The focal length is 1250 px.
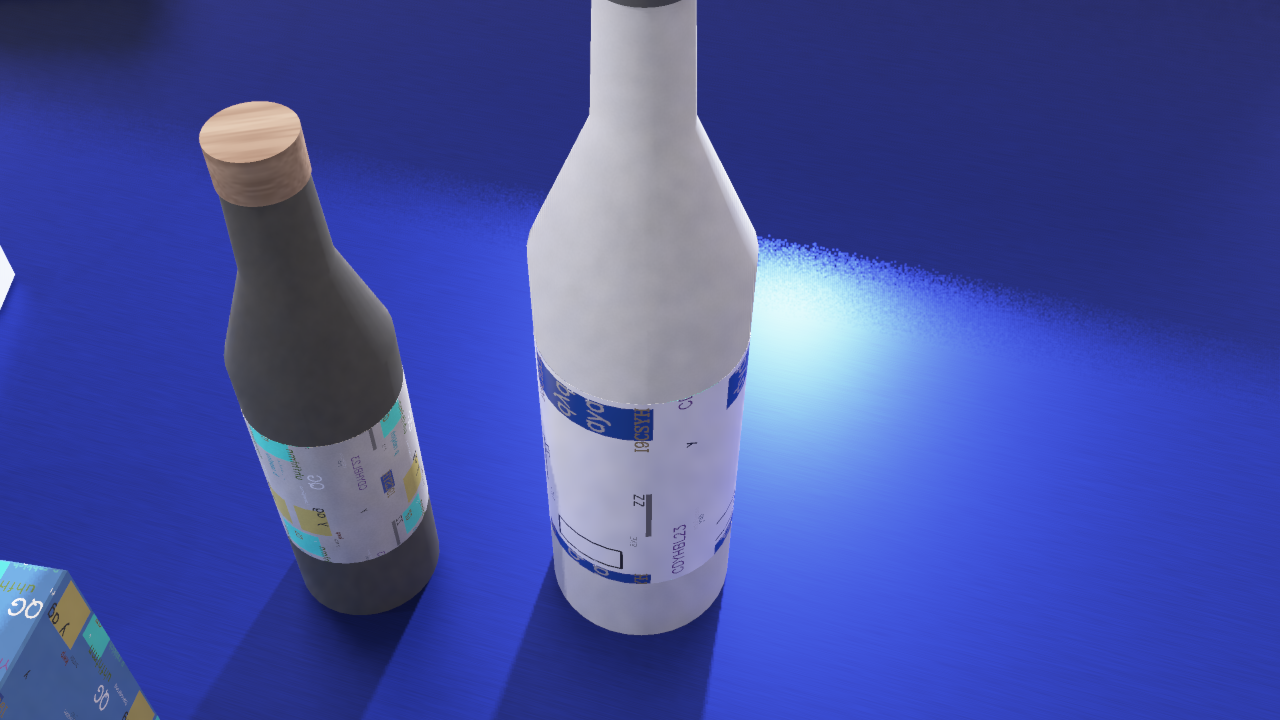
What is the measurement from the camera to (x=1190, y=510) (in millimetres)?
566

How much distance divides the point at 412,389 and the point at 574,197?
260 mm

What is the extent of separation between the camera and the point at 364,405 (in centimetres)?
44.0

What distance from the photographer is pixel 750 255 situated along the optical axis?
0.400 meters

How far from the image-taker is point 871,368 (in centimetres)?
62.3

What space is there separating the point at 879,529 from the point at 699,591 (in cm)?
9.6

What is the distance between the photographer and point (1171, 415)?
603 millimetres

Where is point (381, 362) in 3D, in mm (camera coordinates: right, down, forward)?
(-91, 1, 438)

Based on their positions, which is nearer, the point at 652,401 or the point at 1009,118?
the point at 652,401

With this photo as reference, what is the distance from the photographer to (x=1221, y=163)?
0.731 meters

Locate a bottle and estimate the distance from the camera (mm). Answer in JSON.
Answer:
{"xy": [318, 374], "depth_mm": 422}

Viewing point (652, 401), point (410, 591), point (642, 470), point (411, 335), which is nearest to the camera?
point (652, 401)

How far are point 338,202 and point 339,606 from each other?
10.53 inches

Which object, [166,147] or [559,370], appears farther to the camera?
[166,147]

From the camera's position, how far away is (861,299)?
0.656 m

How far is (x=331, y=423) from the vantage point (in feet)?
1.432

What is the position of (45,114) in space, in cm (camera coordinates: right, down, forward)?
(-36.1, -14.9, 76.0)
